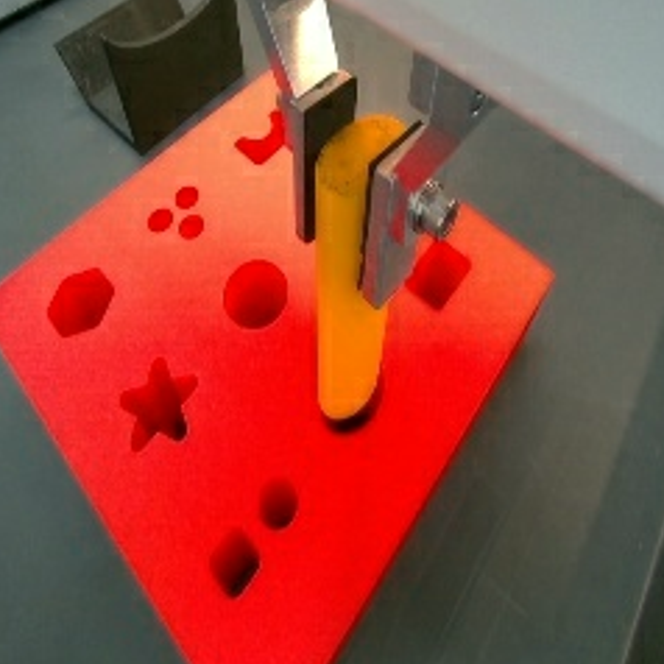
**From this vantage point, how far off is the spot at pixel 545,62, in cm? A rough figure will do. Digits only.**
6

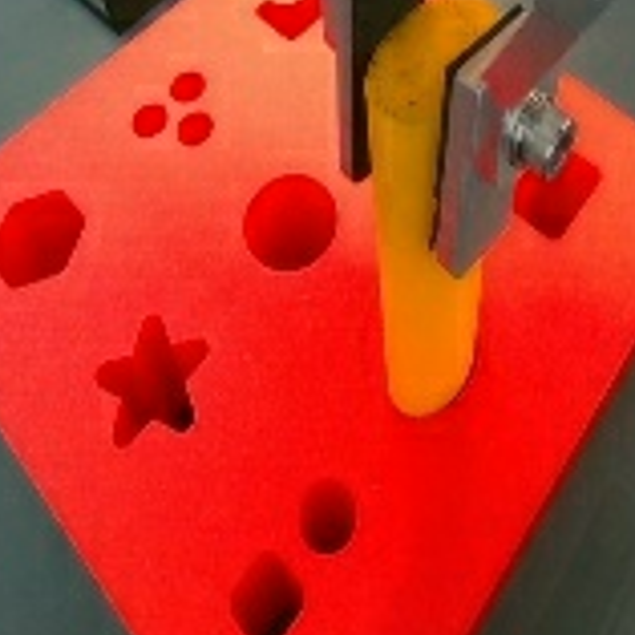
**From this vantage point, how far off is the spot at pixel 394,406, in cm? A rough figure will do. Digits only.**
20

